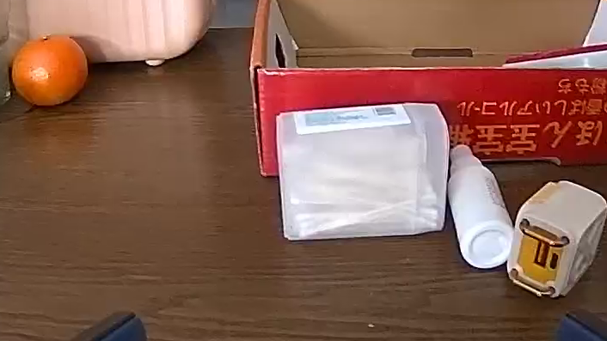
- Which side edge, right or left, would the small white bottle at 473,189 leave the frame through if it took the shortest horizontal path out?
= right
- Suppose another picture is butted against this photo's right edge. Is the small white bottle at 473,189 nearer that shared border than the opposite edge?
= yes
